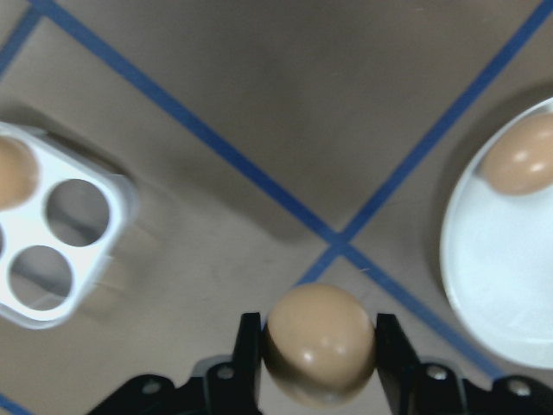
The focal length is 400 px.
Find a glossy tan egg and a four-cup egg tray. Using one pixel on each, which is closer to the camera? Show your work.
Glossy tan egg: pixel (18, 163), depth ~ 21.9 cm
Four-cup egg tray: pixel (58, 237), depth ~ 25.2 cm
Compare the depths: 21.9 < 25.2
Closer to the camera: glossy tan egg
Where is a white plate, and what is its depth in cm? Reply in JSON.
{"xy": [496, 254], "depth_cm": 27.0}
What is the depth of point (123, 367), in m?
0.281
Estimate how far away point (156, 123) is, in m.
0.250
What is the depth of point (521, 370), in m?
0.293
